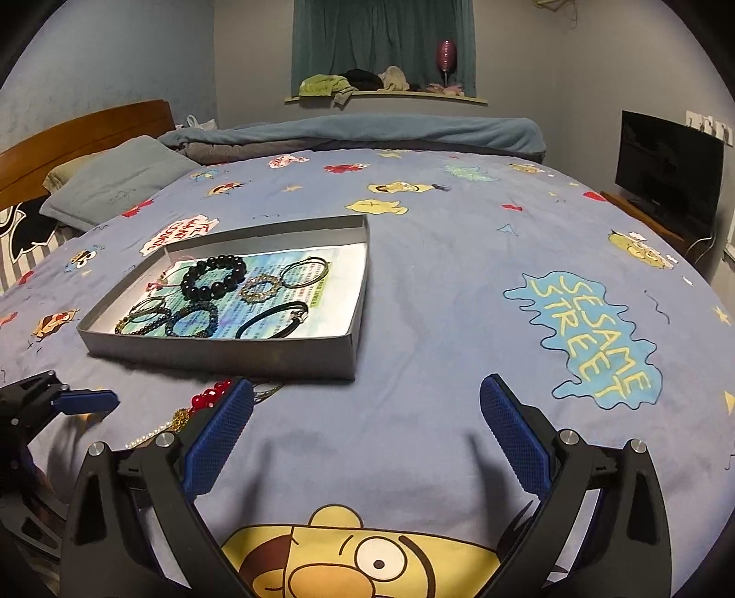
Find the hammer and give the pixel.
Not found
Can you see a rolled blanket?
Yes
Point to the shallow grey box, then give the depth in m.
(x=257, y=357), 0.155 m
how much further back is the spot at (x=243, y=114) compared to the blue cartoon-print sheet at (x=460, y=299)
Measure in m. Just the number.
1.661
